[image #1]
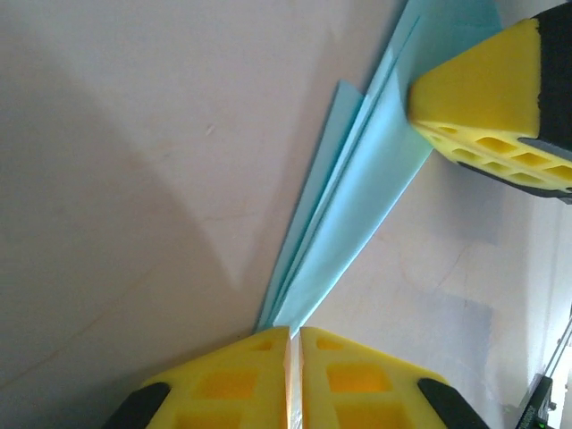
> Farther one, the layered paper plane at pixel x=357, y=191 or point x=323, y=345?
The layered paper plane at pixel x=357, y=191
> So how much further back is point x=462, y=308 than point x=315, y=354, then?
Approx. 0.119 metres
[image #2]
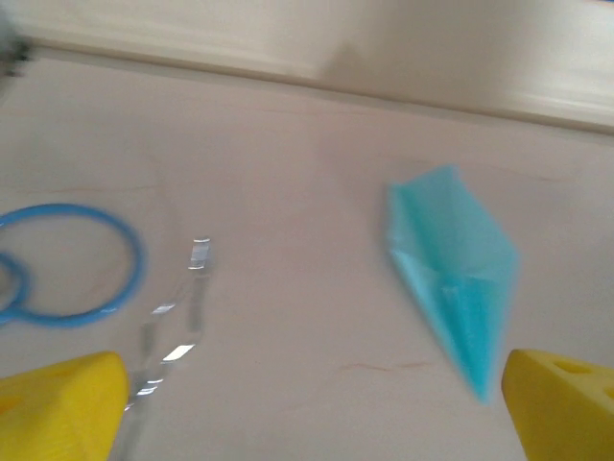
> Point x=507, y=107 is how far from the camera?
Approx. 0.450 metres
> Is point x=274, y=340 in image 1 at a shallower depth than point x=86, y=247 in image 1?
No
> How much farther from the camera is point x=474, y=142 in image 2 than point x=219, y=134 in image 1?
0.350 metres
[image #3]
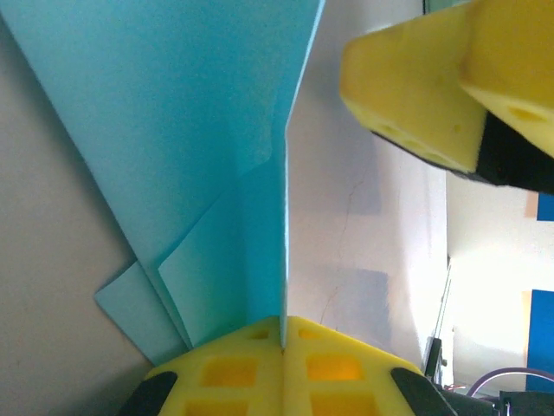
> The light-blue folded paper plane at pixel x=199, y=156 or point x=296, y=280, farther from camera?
Point x=296, y=280
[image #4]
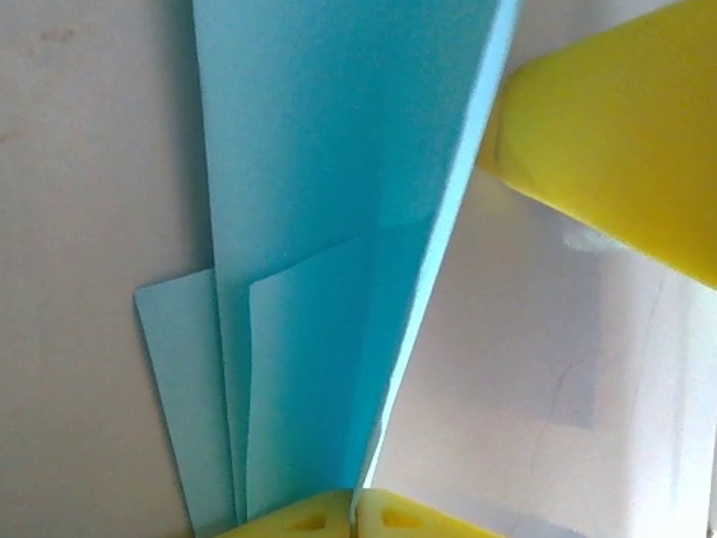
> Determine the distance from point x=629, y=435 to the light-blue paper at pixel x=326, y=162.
Approx. 0.241 metres
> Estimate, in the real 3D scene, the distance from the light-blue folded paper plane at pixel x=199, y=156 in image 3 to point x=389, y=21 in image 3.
Approx. 0.208 metres
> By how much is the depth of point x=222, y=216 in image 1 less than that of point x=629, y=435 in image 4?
0.186 metres
